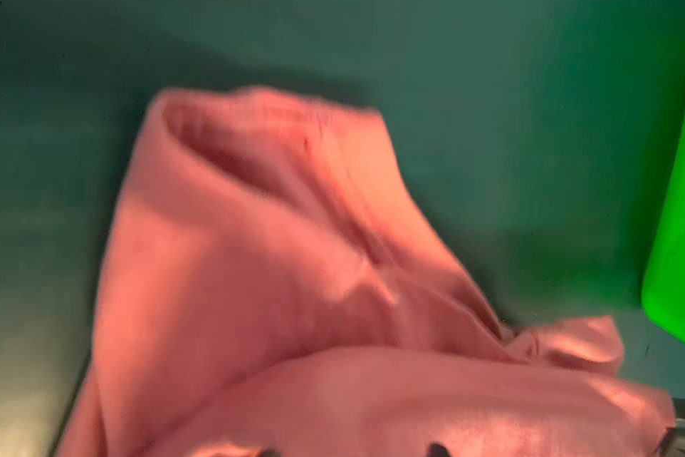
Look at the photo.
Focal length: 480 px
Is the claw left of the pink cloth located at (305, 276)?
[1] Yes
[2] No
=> 2
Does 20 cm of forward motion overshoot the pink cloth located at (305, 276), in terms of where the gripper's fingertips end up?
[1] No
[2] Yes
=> 2
